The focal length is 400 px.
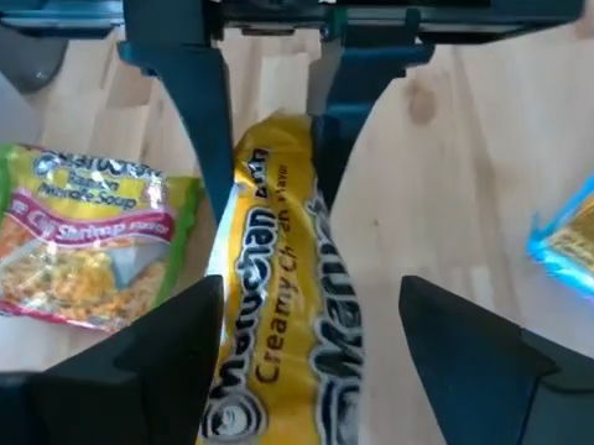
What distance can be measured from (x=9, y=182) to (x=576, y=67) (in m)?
0.369

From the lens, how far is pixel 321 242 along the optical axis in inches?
4.62

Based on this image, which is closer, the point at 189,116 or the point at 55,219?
the point at 189,116

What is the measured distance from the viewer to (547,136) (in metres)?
0.240

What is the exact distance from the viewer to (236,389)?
9.0 centimetres

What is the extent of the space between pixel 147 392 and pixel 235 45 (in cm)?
30.4

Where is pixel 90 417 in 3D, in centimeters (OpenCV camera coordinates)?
(-2.2, 2.1, 4.2)

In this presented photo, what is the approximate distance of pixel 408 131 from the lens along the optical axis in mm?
257

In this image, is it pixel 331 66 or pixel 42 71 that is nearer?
pixel 331 66

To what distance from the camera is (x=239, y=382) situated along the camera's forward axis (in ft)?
0.299

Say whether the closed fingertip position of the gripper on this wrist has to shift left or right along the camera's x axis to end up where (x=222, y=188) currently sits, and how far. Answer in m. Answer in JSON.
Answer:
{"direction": "left", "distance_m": 0.032}

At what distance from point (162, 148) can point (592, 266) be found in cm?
26.0

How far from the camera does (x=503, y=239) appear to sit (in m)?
0.222

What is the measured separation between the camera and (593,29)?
0.264 metres

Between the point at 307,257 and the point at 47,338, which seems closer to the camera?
the point at 307,257

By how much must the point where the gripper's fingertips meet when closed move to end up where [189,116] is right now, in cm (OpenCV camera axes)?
(-3.9, -5.3, 1.5)

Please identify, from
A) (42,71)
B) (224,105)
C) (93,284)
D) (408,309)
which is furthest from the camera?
(42,71)

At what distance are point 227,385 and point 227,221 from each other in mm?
51

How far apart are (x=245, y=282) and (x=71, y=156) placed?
204 mm

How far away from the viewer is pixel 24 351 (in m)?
0.241

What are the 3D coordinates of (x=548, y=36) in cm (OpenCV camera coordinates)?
(16.4, -12.2, 26.7)

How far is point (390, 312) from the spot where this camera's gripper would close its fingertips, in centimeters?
11.9

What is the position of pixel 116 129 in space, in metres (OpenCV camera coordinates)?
(-0.137, -0.071, 0.299)

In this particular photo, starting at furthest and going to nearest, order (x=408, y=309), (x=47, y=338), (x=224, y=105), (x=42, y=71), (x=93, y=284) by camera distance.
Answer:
(x=42, y=71), (x=47, y=338), (x=93, y=284), (x=224, y=105), (x=408, y=309)

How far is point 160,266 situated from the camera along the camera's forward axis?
224mm

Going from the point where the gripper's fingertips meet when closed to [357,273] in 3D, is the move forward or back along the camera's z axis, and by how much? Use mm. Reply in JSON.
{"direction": "forward", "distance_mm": 118}

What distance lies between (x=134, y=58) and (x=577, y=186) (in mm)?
233
